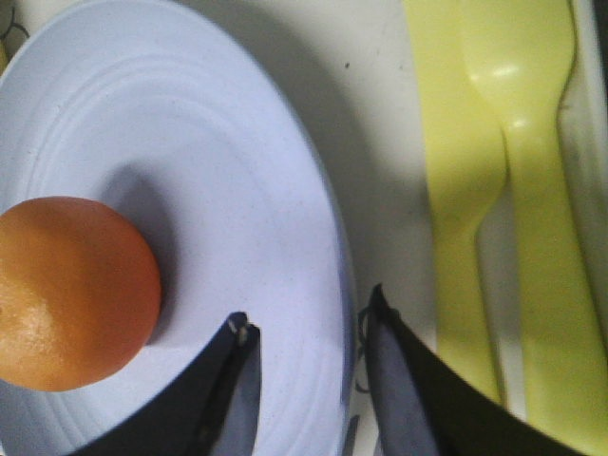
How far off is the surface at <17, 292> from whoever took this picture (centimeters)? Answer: That's 15.1 centimeters.
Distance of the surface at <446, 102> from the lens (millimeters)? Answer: Its depth is about 133 millimeters.
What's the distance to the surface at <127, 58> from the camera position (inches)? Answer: Looks like 7.4 inches.
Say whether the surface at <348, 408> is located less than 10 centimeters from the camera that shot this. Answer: no
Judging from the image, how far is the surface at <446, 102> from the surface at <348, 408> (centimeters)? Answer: It's about 9.6 centimeters.
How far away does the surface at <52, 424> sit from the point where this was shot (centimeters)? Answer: Its depth is about 23.2 centimeters.
